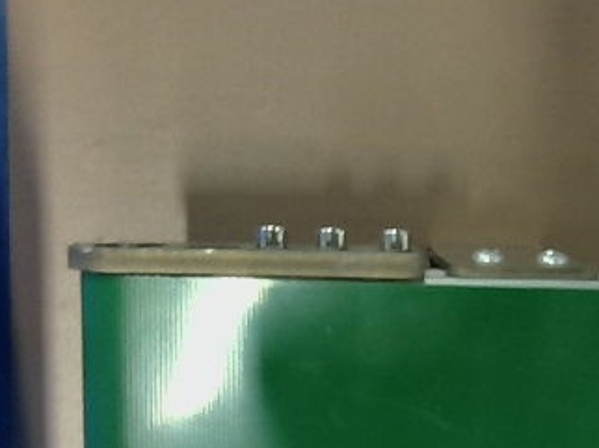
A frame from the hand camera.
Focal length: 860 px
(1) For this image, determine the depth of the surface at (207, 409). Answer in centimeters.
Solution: Roughly 19.6 centimeters from the viewpoint.
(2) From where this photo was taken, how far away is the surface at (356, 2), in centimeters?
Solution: Estimated at 25.5 centimeters.
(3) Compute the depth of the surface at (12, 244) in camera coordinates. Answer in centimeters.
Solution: About 26.9 centimeters.
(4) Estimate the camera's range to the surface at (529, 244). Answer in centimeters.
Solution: The depth is 25.4 centimeters.
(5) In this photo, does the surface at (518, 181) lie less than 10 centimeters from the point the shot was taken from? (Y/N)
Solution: N.
